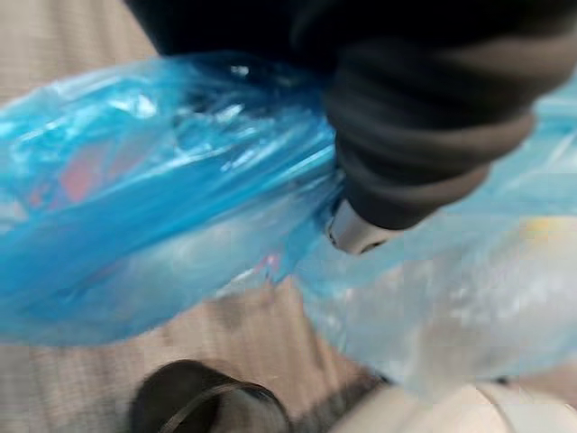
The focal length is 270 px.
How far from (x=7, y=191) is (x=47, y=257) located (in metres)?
0.02

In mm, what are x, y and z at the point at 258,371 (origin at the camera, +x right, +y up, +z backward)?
(-91, -355, -657)

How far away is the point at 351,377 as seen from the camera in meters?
0.85

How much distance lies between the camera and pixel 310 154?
87 millimetres

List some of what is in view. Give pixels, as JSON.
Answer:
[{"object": "blue plastic bag", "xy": [172, 216]}]

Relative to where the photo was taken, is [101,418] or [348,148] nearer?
[348,148]

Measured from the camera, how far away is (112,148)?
2.90 inches

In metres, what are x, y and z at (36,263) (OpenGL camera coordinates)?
(-0.078, -0.012, -0.081)

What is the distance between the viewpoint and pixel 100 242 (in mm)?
84

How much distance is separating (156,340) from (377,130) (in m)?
0.61

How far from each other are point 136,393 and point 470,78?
0.64m

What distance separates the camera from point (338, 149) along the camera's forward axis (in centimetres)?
7.3

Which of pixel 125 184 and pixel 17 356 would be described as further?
pixel 17 356

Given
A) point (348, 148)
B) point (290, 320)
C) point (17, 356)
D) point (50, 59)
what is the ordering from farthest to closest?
point (290, 320)
point (50, 59)
point (17, 356)
point (348, 148)

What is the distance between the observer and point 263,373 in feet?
2.18

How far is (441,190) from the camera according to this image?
0.06 meters

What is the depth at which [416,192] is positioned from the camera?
0.06 m

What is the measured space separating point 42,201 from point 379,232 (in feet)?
0.32
